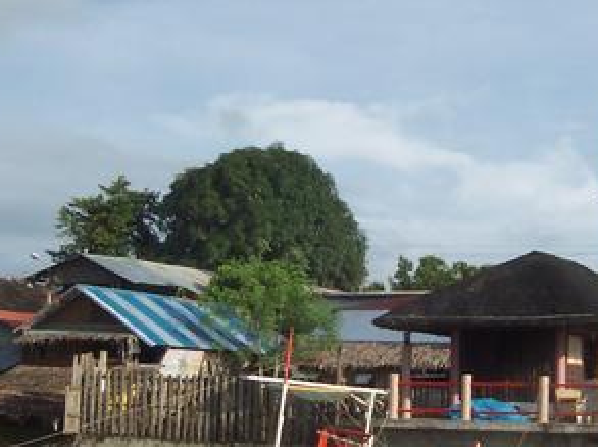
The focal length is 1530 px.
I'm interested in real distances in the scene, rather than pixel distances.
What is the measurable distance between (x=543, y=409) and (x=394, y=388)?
2897mm

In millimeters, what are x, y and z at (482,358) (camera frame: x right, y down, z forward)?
(3607, 2648, 29857)

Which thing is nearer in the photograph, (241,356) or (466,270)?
(241,356)

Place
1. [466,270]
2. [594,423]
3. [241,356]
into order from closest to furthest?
1. [594,423]
2. [241,356]
3. [466,270]

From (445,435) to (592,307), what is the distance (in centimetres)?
376

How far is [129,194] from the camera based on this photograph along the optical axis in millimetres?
59095

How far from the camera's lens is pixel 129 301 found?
35746 mm

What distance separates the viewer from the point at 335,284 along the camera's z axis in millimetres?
60372

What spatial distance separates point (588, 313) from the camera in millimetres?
27066

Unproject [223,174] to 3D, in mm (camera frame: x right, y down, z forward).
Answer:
(-2872, -1870, 58592)

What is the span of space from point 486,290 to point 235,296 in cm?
745

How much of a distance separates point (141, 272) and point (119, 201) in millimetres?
16018

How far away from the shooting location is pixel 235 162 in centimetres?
5878

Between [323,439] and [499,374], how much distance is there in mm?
7971

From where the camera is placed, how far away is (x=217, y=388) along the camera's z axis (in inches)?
1110

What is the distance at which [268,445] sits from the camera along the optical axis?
1071 inches

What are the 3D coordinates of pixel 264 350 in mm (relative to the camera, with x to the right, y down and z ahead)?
(-774, 2844, 34429)

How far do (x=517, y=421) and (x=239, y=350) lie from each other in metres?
10.6

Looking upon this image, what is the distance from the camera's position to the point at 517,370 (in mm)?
29273

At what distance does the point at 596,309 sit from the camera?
2727 cm

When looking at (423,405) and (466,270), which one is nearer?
(423,405)

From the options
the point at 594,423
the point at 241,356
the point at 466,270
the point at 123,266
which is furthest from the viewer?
the point at 466,270
